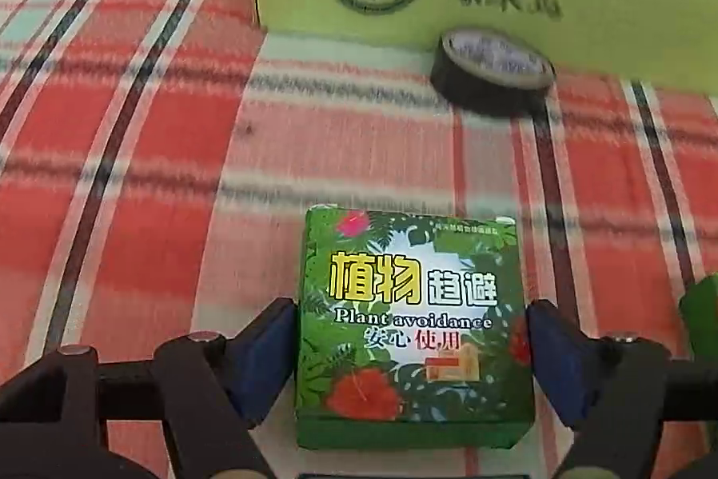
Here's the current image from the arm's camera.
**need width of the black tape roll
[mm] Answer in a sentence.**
The physical width of the black tape roll comes out to 43 mm.

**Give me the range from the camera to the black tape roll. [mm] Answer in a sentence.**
Relative to the camera, the black tape roll sits at a depth of 211 mm.

